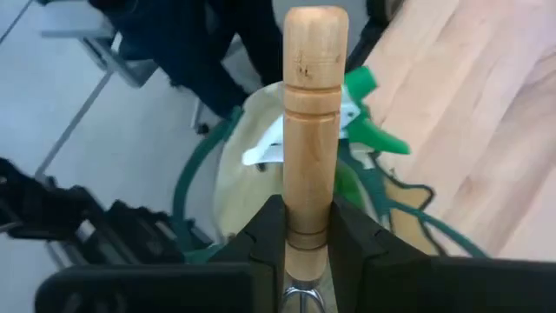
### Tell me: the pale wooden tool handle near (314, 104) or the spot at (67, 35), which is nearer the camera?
pale wooden tool handle near (314, 104)

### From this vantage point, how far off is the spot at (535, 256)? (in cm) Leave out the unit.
22.6

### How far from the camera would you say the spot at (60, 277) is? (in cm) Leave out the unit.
3.4

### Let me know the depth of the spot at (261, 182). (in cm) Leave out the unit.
18.4

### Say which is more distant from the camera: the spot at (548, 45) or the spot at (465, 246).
spot at (548, 45)

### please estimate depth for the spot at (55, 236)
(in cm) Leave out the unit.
38.7

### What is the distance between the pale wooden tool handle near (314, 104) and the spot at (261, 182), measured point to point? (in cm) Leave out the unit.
11.2

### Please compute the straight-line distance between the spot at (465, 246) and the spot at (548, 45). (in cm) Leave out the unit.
24.8

